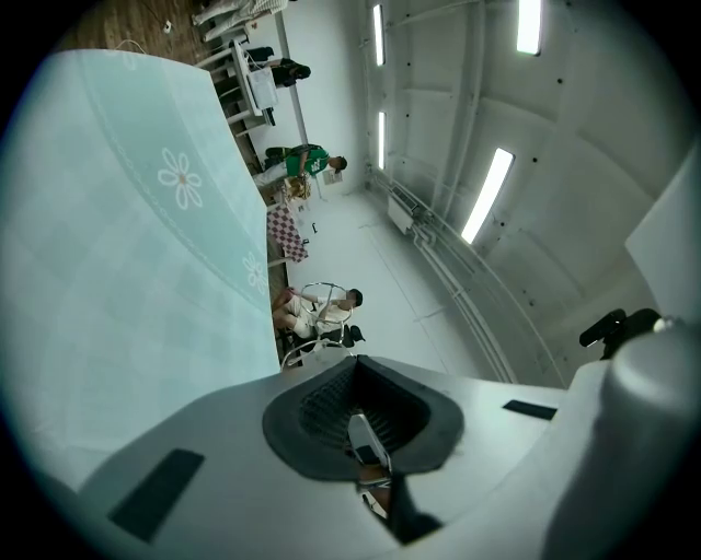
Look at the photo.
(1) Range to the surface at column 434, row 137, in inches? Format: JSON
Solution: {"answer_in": 92.0}
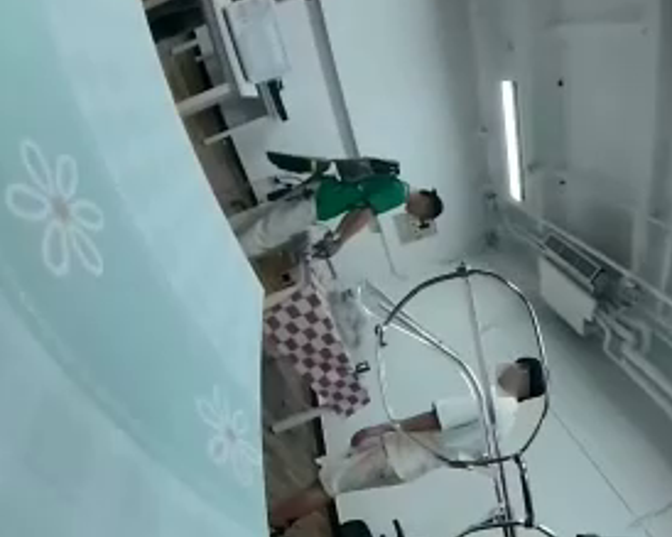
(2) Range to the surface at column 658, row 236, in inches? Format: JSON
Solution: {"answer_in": 92.7}
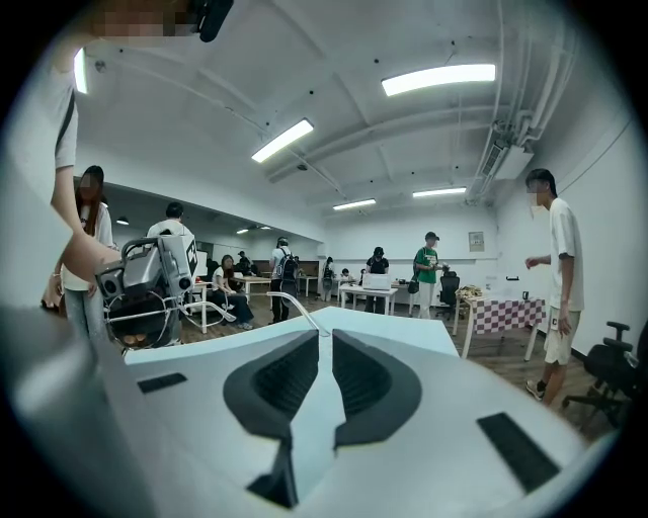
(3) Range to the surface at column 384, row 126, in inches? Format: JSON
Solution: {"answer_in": 82.3}
